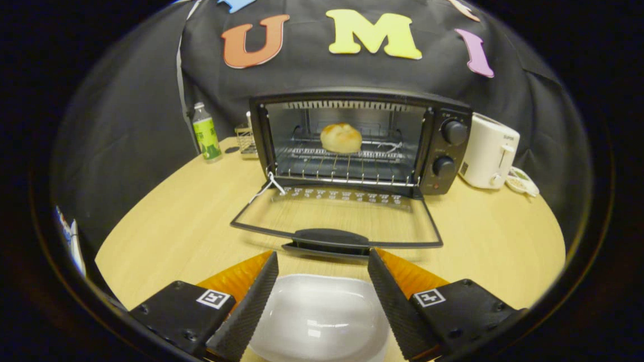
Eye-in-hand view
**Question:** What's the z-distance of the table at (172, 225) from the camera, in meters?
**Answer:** 0.220 meters

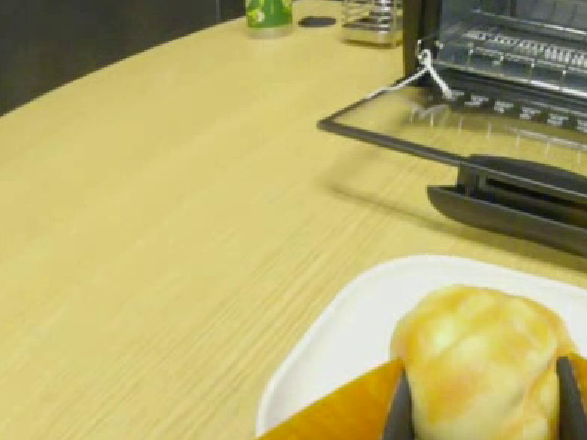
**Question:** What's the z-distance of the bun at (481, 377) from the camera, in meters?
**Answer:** 0.114 meters

